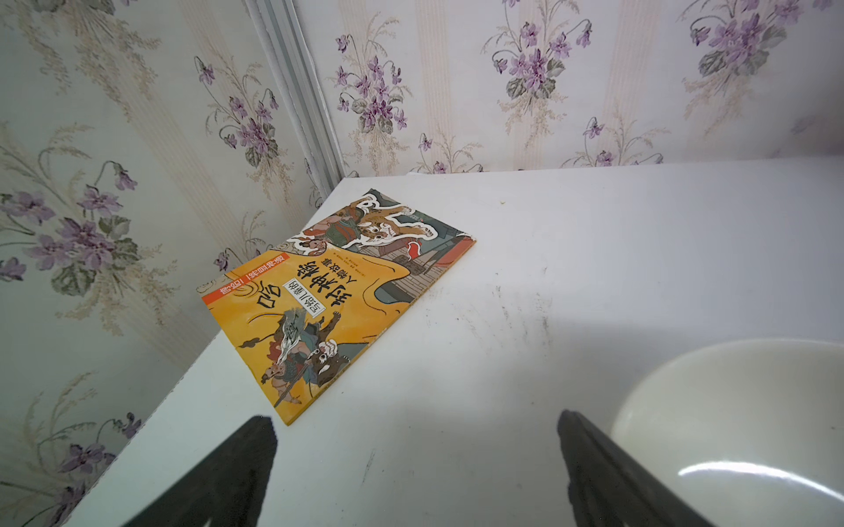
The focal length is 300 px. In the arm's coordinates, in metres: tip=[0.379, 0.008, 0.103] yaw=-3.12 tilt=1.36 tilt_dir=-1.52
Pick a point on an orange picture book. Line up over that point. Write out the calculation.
Orange picture book: pixel (306, 304)
Spot straight below the gripper: (444, 513)
Gap right in the image ≈ -0.117 m
Gap up in the image ≈ 0.147 m
Image right, in the arm's axes = (cos(yaw), sin(yaw)) = (cos(-3.12), sin(-3.12)) = (-1.000, -0.022)
Image up, in the arm's axes = (-sin(yaw), cos(yaw)) = (0.022, -1.000)
Move = gap right × image right + gap up × image up = -0.117 × (-1.000, -0.022) + 0.147 × (0.022, -1.000) = (0.120, -0.144) m
Target = tip + move = (0.379, 0.008) + (0.120, -0.144) = (0.499, -0.136) m
Distance to move = √(0.120² + (-0.144)²) = 0.187 m
Lined up before the move (within 0.02 m)? 0.187 ≥ 0.02, so no
